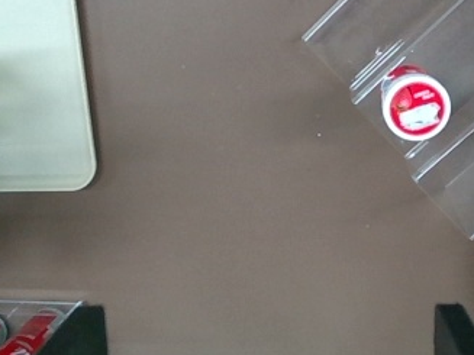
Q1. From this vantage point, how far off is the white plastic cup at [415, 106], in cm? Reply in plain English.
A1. The z-distance from the camera to the white plastic cup at [415, 106] is 42.3 cm.

